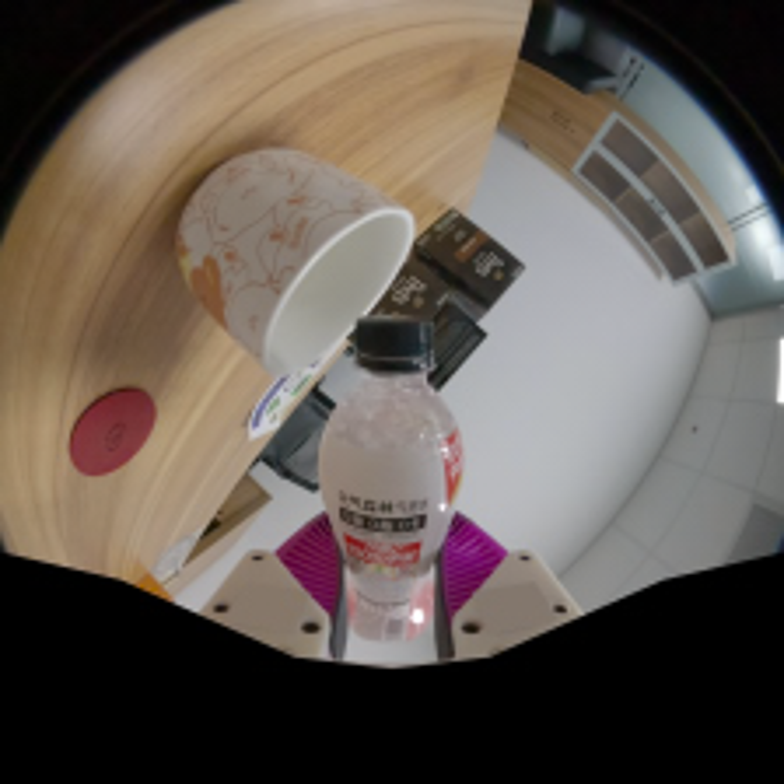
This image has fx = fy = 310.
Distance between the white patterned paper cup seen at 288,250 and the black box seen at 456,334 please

34.2 centimetres

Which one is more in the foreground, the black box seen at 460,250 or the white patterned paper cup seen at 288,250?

the white patterned paper cup

